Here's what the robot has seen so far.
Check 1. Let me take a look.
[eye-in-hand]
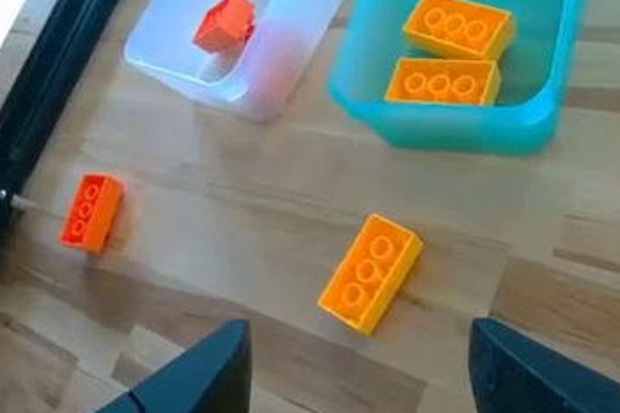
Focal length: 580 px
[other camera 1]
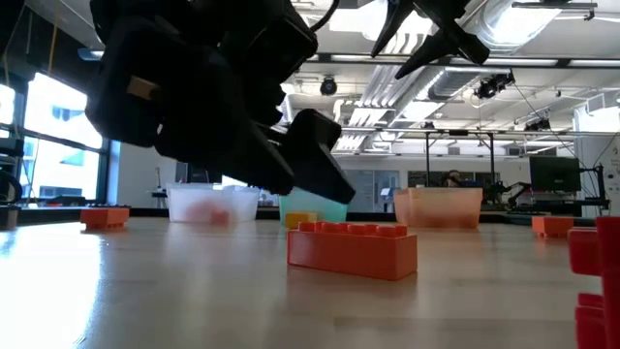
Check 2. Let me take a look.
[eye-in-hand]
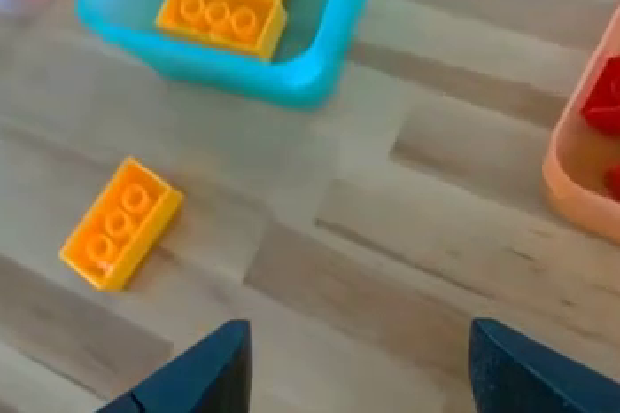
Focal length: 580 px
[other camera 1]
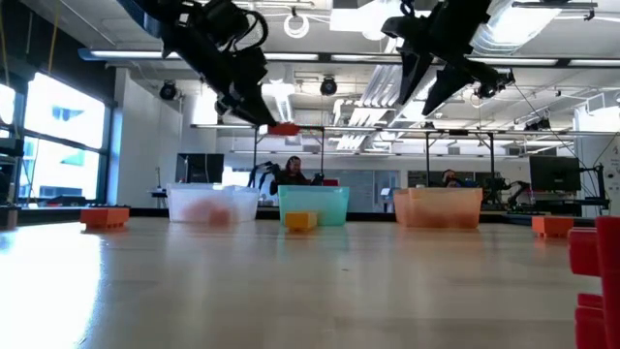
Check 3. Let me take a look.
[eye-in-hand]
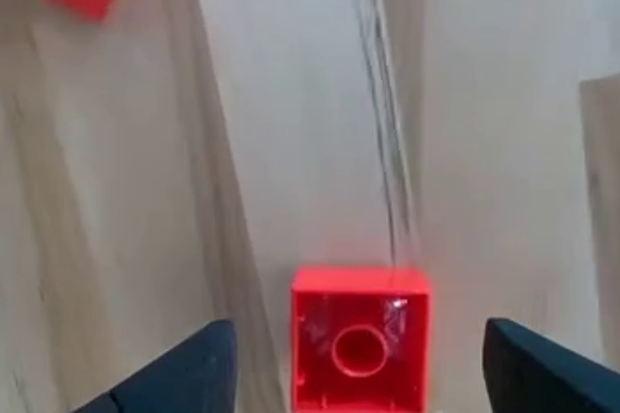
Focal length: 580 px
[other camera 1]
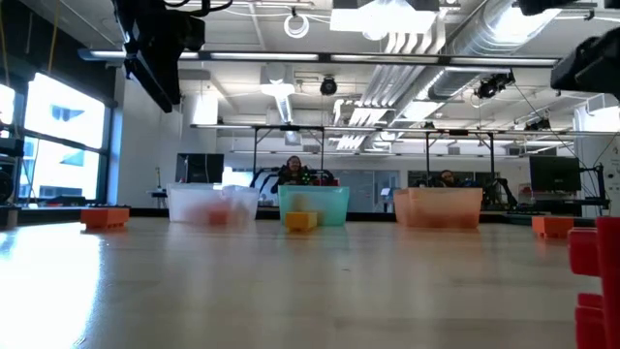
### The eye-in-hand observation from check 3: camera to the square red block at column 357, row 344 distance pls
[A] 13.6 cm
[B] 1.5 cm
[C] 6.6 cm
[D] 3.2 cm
[A]

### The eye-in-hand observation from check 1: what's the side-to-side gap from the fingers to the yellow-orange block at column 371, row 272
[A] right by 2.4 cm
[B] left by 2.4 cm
[A]

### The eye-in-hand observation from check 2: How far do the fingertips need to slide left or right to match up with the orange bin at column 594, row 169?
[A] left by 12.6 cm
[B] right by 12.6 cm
[B]

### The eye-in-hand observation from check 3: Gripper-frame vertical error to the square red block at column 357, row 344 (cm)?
Down by 1.4 cm

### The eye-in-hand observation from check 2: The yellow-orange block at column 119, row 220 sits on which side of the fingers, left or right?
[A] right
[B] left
[B]

